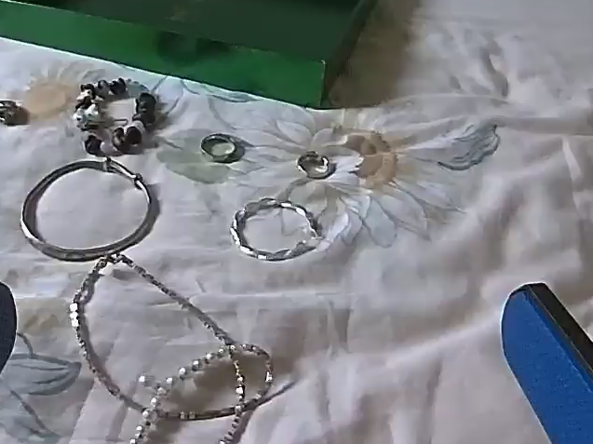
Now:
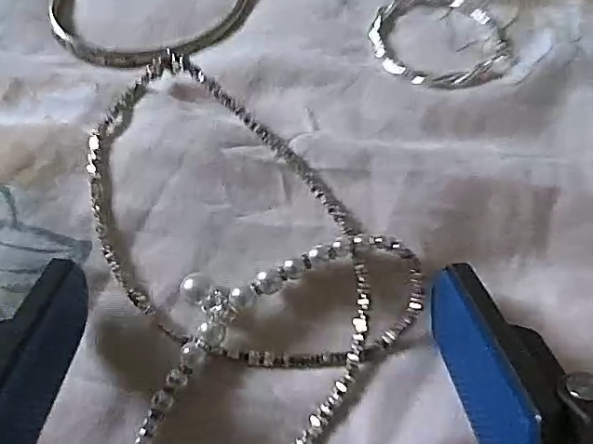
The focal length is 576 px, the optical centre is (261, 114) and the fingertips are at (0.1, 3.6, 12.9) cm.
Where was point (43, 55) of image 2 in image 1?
[23, 253]
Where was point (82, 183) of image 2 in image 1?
[70, 330]
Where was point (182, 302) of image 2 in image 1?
[139, 390]
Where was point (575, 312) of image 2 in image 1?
[368, 374]
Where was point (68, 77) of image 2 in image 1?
[46, 268]
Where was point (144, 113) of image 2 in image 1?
[101, 288]
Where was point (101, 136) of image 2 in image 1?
[77, 303]
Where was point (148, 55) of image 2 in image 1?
[94, 252]
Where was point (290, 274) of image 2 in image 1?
[197, 368]
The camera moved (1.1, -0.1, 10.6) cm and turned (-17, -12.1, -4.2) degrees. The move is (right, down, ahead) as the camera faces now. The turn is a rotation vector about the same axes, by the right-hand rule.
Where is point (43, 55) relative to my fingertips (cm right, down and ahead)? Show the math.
In image 1: (23, 253)
Lens distortion: too large to triangulate
Depth ≈ 17.3 cm
Right of the camera ≈ -6.9 cm
Down from the camera ≈ -1.9 cm
Offset = (right, down, depth) − fingertips = (-6.9, -1.9, 17.3) − (0.1, 3.6, 12.9) = (-7.0, -5.5, 4.4) cm
Between the fingers? no
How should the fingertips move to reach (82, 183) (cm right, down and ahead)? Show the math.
In image 1: (70, 330)
Lens distortion: too large to triangulate
Depth ≈ 13.7 cm
Right of the camera ≈ -4.4 cm
Down from the camera ≈ 1.7 cm
Offset = (right, down, depth) − fingertips = (-4.4, 1.7, 13.7) − (0.1, 3.6, 12.9) = (-4.5, -1.9, 0.8) cm
Between the fingers? maybe
